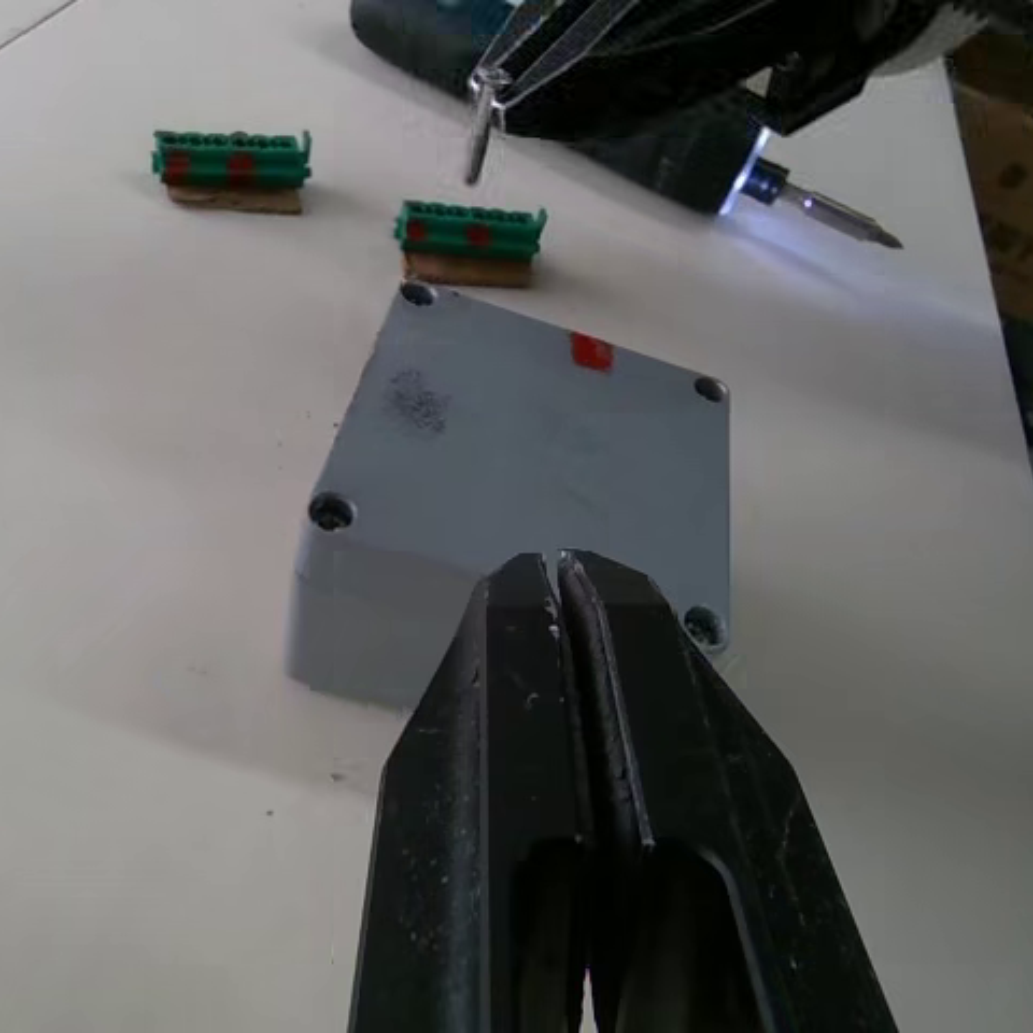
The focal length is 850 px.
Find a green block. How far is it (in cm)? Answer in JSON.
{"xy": [435, 227], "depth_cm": 26.8}
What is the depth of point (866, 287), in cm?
33.9
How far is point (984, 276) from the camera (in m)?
0.369
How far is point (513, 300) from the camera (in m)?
0.279
